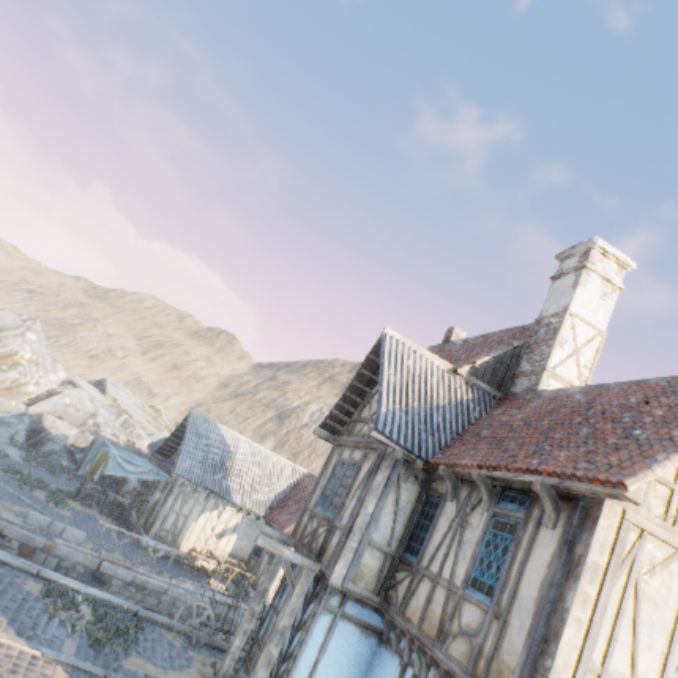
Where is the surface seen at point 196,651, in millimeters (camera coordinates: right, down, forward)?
(-4107, 9012, 14028)

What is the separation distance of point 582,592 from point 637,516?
1280 mm

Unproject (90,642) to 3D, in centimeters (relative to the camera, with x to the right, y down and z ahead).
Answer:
(-582, 713, 1133)

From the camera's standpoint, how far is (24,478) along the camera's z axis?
22.8m

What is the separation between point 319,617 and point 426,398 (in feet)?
17.7

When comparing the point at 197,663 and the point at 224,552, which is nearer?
the point at 197,663

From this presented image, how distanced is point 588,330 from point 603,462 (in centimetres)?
766

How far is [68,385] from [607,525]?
3800 centimetres

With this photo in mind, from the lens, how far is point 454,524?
9.34 metres

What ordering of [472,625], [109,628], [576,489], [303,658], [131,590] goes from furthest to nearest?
[131,590] > [109,628] > [303,658] > [472,625] > [576,489]

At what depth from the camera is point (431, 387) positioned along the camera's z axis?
12793mm

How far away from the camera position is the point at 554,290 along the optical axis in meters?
14.7

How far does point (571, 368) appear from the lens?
43.6 ft

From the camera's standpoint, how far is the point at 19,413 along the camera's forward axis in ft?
97.5

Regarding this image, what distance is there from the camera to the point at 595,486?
6.50 meters

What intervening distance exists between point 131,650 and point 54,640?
2.11 metres

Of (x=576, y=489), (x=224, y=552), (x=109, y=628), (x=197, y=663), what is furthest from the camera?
(x=224, y=552)

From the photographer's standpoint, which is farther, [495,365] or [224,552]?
[224,552]

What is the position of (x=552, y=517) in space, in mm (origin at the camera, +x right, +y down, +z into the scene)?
(2984, 2535, 7178)

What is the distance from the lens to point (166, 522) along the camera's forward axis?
2285cm

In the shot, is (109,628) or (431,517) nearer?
(431,517)

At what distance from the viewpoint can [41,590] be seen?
12.6 meters

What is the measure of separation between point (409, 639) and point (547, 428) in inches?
181
